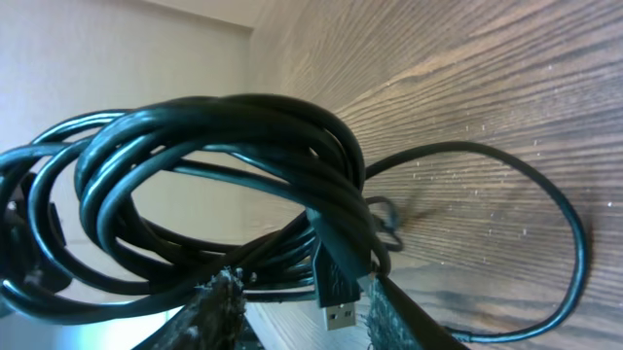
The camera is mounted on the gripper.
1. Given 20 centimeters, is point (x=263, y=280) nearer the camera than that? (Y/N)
Y
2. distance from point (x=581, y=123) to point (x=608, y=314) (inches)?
about 3.6 inches
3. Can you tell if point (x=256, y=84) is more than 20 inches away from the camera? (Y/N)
Y
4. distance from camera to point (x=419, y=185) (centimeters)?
about 26.1 centimeters
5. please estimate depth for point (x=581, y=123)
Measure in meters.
about 0.156 meters
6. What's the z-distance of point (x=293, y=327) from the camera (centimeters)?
about 51.2 centimeters
